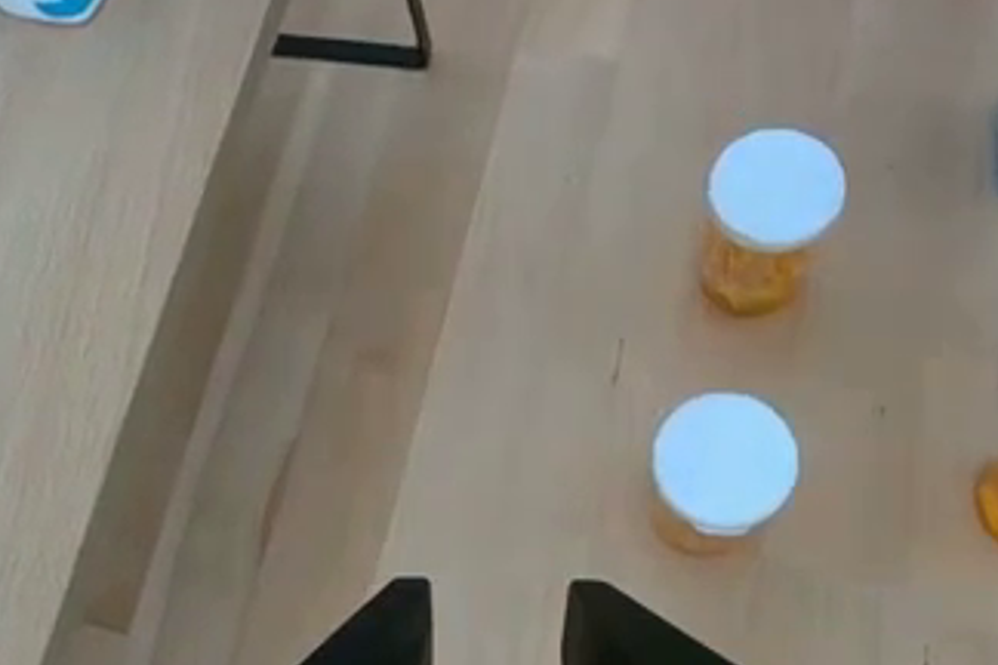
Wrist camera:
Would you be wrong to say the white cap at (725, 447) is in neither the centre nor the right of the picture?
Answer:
Yes.
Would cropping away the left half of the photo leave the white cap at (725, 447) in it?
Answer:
Yes.
